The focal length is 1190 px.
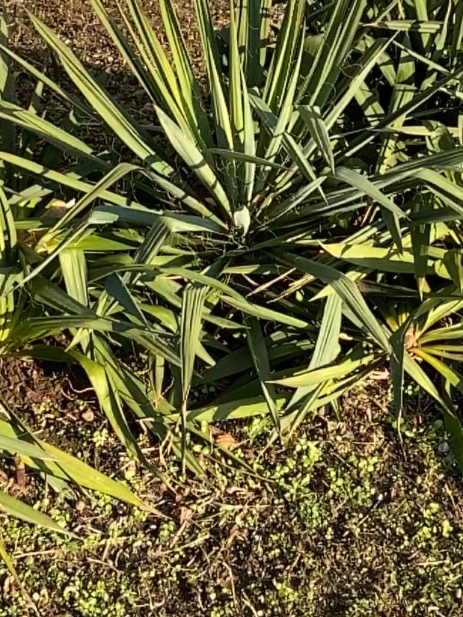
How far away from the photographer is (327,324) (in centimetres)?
212

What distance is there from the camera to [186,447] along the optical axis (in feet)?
7.11

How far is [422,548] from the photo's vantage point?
6.50 feet

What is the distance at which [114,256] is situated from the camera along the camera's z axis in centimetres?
217

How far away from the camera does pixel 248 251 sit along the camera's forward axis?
2351 millimetres

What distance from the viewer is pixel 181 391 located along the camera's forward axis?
2219 mm

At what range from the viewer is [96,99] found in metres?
2.04

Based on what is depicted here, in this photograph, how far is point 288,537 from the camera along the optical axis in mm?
2014
